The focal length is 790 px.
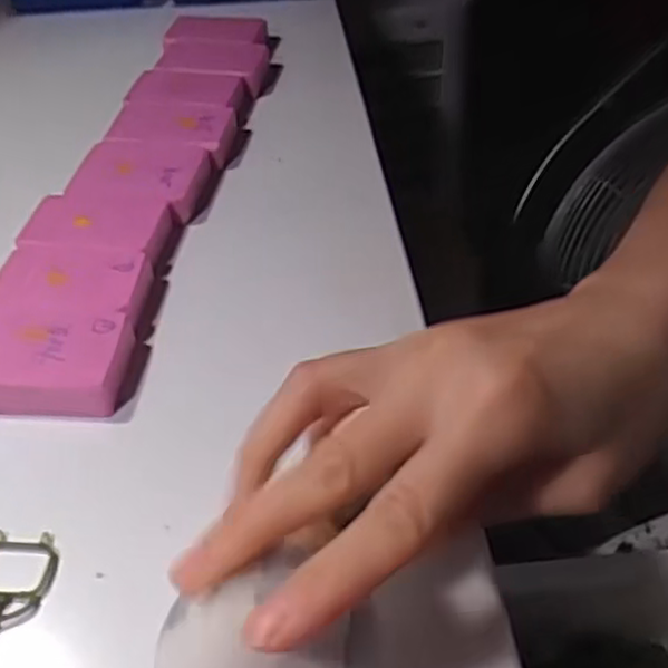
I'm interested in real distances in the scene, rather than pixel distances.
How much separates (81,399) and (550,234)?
0.758 meters

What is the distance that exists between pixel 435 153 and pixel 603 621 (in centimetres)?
62.6

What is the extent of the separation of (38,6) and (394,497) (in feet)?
1.923

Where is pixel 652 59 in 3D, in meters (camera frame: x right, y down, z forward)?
(0.363, -0.313, 0.902)

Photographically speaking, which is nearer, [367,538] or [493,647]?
[367,538]

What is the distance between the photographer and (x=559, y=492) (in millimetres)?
214

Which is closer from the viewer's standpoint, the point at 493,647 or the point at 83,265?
the point at 493,647

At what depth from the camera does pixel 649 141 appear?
935 millimetres

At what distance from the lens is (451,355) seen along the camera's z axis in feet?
0.690

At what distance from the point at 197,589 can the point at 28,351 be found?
168 mm

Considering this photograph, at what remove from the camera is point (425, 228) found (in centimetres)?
91.8

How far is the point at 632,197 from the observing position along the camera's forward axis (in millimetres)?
961

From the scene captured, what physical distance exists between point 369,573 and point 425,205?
2.488 ft

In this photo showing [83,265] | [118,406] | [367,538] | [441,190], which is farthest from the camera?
[441,190]

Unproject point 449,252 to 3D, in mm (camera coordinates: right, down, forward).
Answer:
(139, -97, 945)

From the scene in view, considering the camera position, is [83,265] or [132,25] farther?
[132,25]

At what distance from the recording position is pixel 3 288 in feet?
1.169

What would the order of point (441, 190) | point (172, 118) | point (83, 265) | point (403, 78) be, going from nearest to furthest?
1. point (83, 265)
2. point (172, 118)
3. point (403, 78)
4. point (441, 190)

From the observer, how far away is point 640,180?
3.126 ft

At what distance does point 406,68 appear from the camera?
0.785 m

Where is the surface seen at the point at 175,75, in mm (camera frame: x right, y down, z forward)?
(-103, -169, 509)

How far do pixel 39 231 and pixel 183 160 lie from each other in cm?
9.1

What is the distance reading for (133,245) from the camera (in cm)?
37.9
